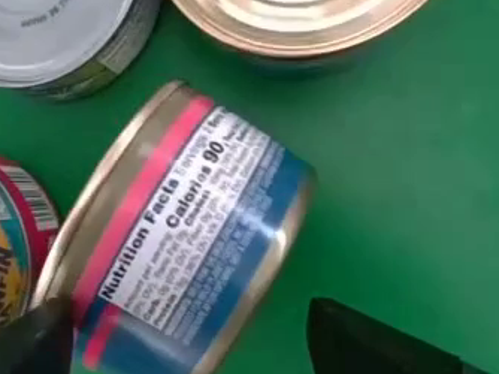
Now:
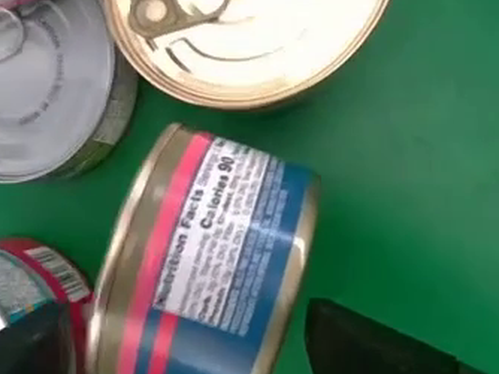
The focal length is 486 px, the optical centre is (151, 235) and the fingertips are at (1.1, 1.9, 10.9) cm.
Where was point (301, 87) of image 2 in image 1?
[330, 48]
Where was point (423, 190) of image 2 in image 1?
[419, 193]
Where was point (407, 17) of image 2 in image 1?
[450, 8]
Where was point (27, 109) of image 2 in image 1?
[33, 10]
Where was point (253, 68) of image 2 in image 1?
[285, 15]
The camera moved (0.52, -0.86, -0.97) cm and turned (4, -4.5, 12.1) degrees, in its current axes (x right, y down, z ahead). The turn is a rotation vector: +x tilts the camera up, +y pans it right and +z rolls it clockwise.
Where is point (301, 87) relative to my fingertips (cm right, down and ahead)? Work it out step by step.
In image 1: (330, 48)
Lens distortion: small
With the camera's turn undone = (330, 48) rotated by (-4, 4.5, -12.1) degrees = (329, 44)
Shift in y = 44 − 87 = -43 px
Pixels from centre = 44 − 235 = -191 px
Depth = (focal length × move down − pixels from centre × move ahead) ÷ shift = (486 × (-0.86) − (-191) × (-0.97)) ÷ (-43) = (-417.96 − 185.27) ÷ (-43) = -603.23 ÷ (-43) = 14.0 cm
Right of the camera = (x − centre x) × depth ÷ focal length = (301 − 151) × 14.0 ÷ 486 = 4.3 cm
Down from the camera = (y − centre y) × depth ÷ focal length = (87 − 235) × 14.0 ÷ 486 = -4.3 cm
Offset = (right, down, depth) − fingertips = (4.3, -4.3, 14.0) − (1.1, 1.9, 10.9) = (3.2, -6.2, 3.1) cm
If I closed now, would that point be between the fingertips? no
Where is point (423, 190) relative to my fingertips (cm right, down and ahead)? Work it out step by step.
In image 1: (419, 193)
Lens distortion: small
With the camera's turn undone = (419, 193) rotated by (-4, 4.5, -12.1) degrees = (456, 164)
Shift in x = 456 − 423 = 33 px
Pixels from centre = 456 − 151 = 305 px
Depth = (focal length × move right − pixels from centre × move ahead) ÷ shift = (486 × 0.52 − 305 × (-0.97)) ÷ 33 = (252.72 − (-295.85)) ÷ 33 = 548.57 ÷ 33 = 16.6 cm
Right of the camera = (x − centre x) × depth ÷ focal length = (423 − 151) × 16.6 ÷ 486 = 9.3 cm
Down from the camera = (y − centre y) × depth ÷ focal length = (190 − 235) × 16.6 ÷ 486 = -1.5 cm
Offset = (right, down, depth) − fingertips = (9.3, -1.5, 16.6) − (1.1, 1.9, 10.9) = (8.2, -3.4, 5.7) cm
If I closed now, would that point be between the fingertips? no
